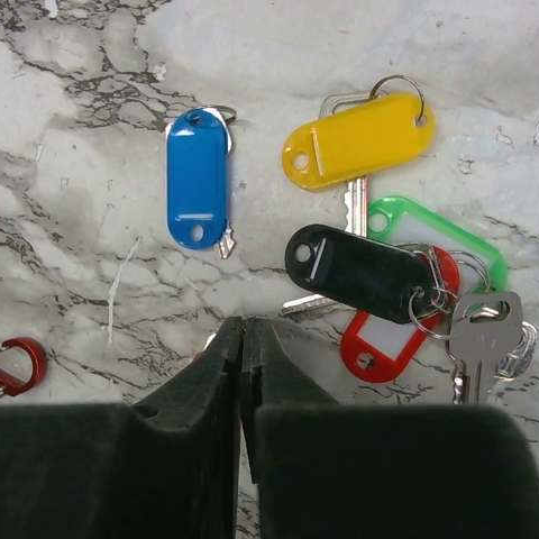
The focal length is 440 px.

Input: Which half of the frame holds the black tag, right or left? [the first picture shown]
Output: right
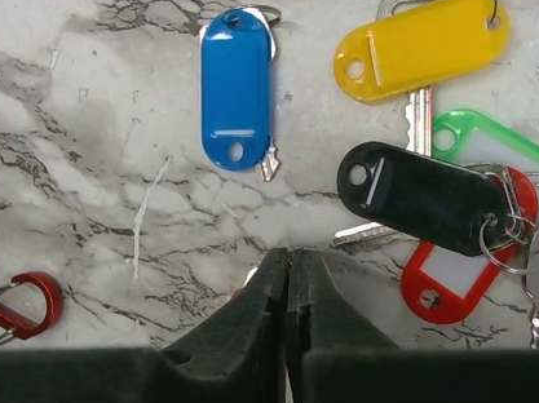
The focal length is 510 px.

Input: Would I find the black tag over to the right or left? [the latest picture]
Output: right
